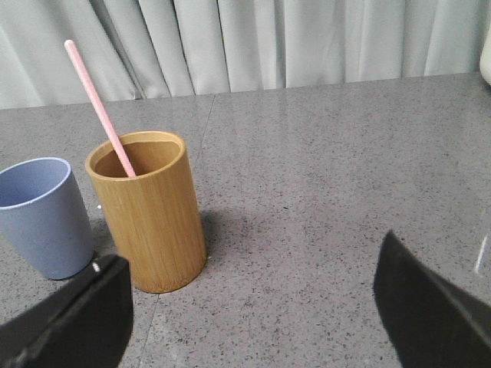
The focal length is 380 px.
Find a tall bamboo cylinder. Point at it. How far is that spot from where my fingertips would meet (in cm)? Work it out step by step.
Where the fingertips would meet: at (252, 278), depth ≈ 11.7 cm
Tall bamboo cylinder: at (149, 211), depth ≈ 30.1 cm
Forward = object depth − fingertip depth = 30.1 − 11.7 = 18.4 cm
Right of the fingertips ≈ -7.7 cm
Down from the fingertips ≈ -0.3 cm
Straight-line distance = √(forward² + right² + down²) = √(18.4² + (-7.7)² + (-0.3)²) = 19.9 cm
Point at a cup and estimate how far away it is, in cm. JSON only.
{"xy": [43, 214], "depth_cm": 32.6}
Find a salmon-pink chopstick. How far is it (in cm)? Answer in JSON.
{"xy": [100, 109], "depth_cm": 32.8}
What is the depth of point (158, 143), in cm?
34.9
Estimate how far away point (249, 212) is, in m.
0.440
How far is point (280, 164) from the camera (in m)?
0.517
